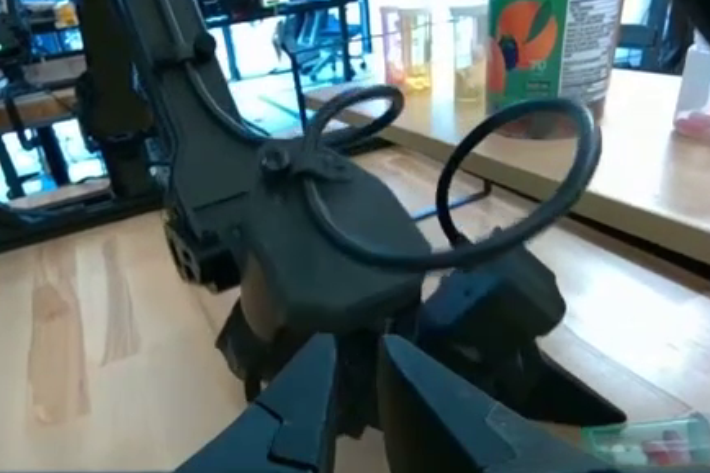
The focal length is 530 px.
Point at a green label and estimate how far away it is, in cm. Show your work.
Pixel: (535, 36)
Edges: (490, 42), (562, 45)
Apparent span = √((562 − 490)² + (45 − 42)²) = 72 px
Actual span ≈ 3.6 cm
Depth = focal length × actual span / apparent span = 530 × 3.6 / 72 = 26.5 cm
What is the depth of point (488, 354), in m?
0.246
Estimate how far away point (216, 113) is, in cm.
28.0
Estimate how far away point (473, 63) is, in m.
0.360
